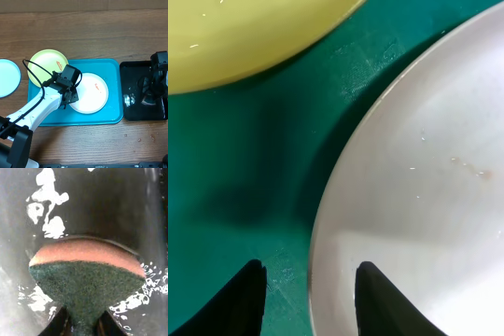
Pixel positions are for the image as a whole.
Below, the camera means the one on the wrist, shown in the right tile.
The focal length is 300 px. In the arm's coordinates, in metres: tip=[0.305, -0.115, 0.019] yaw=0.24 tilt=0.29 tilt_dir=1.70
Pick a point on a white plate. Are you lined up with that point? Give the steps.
White plate: pixel (459, 187)
Going straight down, the gripper lands at: (307, 252)
Offset right in the image ≈ 0.055 m
Offset up in the image ≈ 0.026 m
Image right, in the arm's axes = (cos(yaw), sin(yaw)) = (cos(0.24), sin(0.24)) = (0.971, 0.238)
Image up, in the arm's axes = (-sin(yaw), cos(yaw)) = (-0.238, 0.971)
Move = offset right × image right + offset up × image up = 0.055 × (0.971, 0.238) + 0.026 × (-0.238, 0.971) = (0.047, 0.038) m
Goal = tip + move = (0.305, -0.115) + (0.047, 0.038) = (0.352, -0.077) m
Distance to move = √(0.047² + 0.038²) = 0.060 m
Lined up (within 0.02 m)? 0.060 ≥ 0.02, so no
